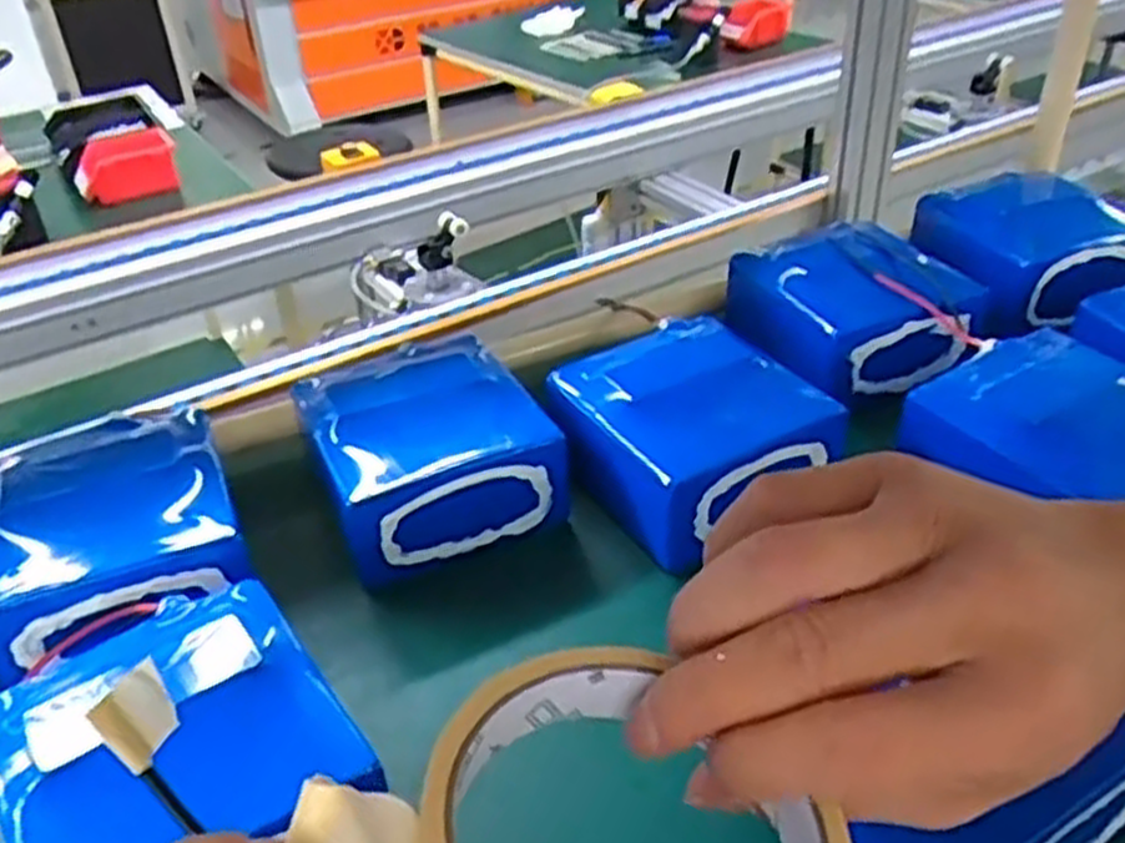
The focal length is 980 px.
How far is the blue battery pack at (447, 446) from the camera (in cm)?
65.2
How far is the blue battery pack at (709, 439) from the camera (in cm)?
65.9
